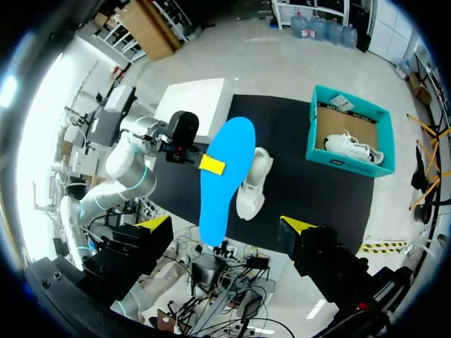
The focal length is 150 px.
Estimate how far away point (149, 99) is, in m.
2.299
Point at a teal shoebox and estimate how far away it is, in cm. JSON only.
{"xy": [337, 110], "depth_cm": 53.8}
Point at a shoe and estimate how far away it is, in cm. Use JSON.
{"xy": [249, 197], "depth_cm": 52.7}
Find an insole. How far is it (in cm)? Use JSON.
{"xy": [232, 147], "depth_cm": 25.6}
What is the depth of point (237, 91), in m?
1.661
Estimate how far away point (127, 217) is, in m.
1.570
